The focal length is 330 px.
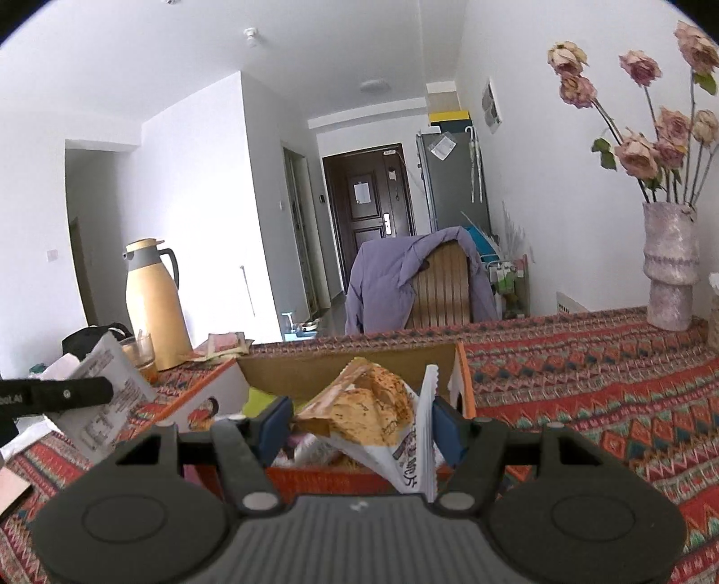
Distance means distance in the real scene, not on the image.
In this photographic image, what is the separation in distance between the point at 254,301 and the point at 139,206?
1761 millimetres

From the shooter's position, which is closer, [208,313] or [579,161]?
[579,161]

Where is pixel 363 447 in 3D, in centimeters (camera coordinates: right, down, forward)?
(0.1, 4.7, 12.1)

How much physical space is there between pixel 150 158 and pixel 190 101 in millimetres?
734

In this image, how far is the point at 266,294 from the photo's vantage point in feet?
9.511

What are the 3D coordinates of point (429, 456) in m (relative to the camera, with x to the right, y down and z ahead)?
(0.025, 0.048, 0.114)

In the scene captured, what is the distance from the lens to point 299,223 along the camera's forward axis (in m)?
3.751

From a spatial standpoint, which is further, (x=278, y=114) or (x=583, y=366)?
(x=278, y=114)

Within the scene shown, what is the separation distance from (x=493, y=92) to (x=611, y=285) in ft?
5.230

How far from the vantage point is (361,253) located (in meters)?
1.288

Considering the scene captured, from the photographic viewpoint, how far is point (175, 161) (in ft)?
8.706

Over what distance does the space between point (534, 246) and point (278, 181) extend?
2569 millimetres

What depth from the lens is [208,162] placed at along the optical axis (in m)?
2.615

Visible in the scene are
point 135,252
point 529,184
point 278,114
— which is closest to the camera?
point 135,252

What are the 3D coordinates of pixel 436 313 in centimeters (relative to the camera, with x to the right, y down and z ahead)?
(28.0, -4.1, 121.8)

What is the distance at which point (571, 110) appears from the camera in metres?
0.838

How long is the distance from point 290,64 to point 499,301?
2.817 m

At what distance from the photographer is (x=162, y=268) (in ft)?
2.276

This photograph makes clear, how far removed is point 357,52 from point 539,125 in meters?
2.206

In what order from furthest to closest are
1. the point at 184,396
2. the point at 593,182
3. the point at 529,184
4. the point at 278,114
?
the point at 278,114
the point at 529,184
the point at 593,182
the point at 184,396

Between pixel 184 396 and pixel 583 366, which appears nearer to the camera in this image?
pixel 184 396

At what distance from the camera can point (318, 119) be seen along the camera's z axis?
13.214ft

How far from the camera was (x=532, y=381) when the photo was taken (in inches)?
16.17
